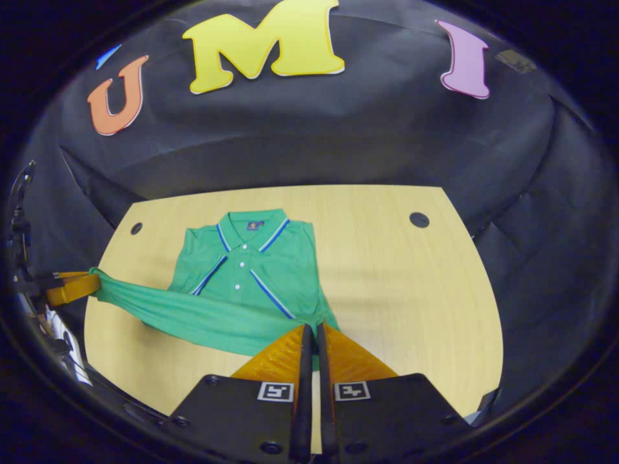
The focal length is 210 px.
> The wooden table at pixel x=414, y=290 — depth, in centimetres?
35.5 centimetres, roughly.
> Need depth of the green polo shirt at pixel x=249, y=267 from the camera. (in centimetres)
Roughly 40.6 centimetres from the viewpoint.
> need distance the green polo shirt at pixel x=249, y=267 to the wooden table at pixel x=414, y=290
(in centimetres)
About 33.4 centimetres, straight-line.
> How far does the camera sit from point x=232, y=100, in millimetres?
Looks like 353 millimetres.
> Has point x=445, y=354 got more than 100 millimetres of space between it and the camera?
yes
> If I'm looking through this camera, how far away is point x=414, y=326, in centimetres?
Roughly 30.6 centimetres.
